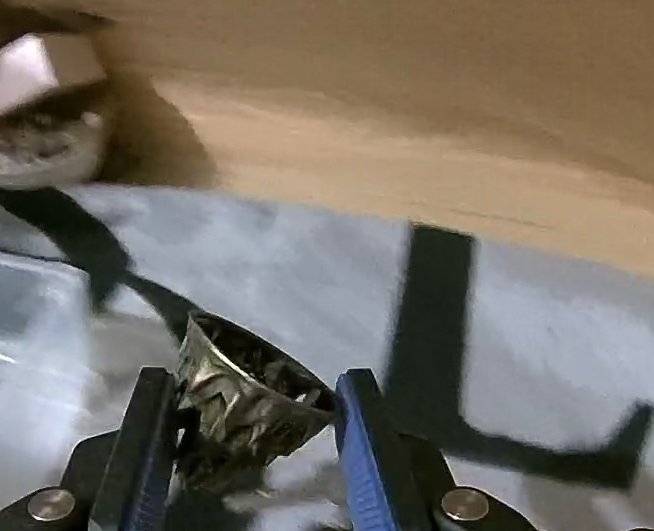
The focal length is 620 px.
For this image, determine the depth of the spot at (76, 66). (in cm) Digits only. Answer: 35.8
How far is it from the spot at (33, 467) over to the spot at (53, 506) (cm)? Digits only. Answer: 18.0
In terms of distance to the camera, which is greater: the spot at (606, 23) or the spot at (53, 506)? Answer: spot at (606, 23)
